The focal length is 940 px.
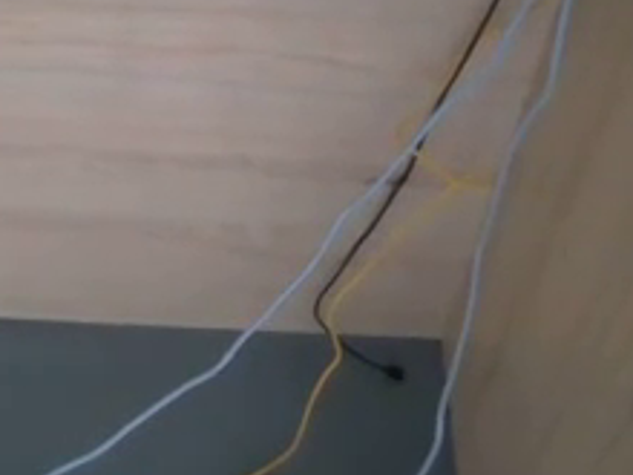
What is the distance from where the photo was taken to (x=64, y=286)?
121.3 cm

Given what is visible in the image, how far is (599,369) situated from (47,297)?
720 mm

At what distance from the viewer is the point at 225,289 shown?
4.002 ft

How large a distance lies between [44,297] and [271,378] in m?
0.31

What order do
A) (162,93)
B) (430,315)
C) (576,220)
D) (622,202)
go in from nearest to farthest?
1. (622,202)
2. (576,220)
3. (162,93)
4. (430,315)

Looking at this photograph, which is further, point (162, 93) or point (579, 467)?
point (162, 93)

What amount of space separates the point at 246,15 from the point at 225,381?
0.52 meters

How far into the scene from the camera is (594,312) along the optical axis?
31.72 inches

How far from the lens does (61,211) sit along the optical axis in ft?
3.63

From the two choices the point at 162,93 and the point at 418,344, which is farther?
the point at 418,344

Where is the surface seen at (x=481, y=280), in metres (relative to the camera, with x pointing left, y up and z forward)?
(-0.190, -0.050, 1.106)

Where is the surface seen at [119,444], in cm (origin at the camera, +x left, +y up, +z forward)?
(23.5, -25.2, 117.6)

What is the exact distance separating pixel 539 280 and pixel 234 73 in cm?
35.8

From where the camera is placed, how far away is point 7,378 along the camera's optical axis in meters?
1.22

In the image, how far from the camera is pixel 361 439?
120.2 centimetres

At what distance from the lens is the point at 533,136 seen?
952 mm

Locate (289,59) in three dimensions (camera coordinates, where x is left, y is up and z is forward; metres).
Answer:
(0.024, 0.174, 0.943)

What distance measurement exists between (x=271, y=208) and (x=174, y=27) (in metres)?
0.27

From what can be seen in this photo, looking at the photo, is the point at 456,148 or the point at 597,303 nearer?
the point at 597,303

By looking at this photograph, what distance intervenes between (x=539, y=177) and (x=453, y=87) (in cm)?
12.3

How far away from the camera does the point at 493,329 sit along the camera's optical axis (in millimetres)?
1066

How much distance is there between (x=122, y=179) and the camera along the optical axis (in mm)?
1069

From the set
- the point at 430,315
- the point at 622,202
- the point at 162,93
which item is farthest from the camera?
the point at 430,315
